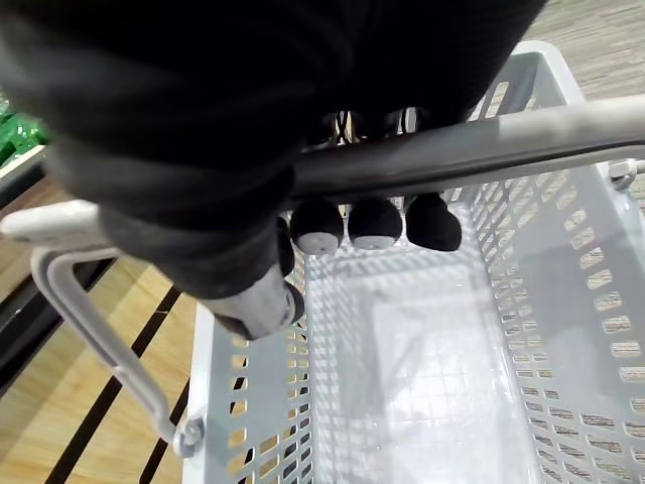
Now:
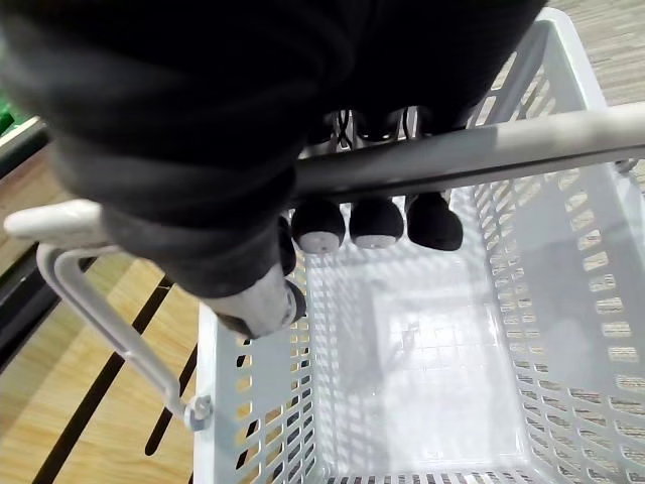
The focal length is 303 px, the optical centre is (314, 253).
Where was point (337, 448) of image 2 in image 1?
[336, 481]
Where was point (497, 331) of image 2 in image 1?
[502, 357]
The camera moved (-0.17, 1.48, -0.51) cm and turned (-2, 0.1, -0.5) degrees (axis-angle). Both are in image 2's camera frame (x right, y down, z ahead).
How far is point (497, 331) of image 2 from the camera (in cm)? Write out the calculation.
Match in image 1: (502, 357)
Lens distortion: small
Without the rotation = (502, 357) rotated by (2, -0.1, 0.5) degrees = (498, 347)
Disparity in y = 347 − 331 = 16 px
Pixels from centre = 347 − 253 = 94 px
Depth = (focal length × move down − pixels from centre × move ahead) / disparity = (303 × 1.48 − 94 × (-0.51)) / 16 = (448.44 − (-47.94)) / 16 = 496.38 / 16 = 31.0 cm
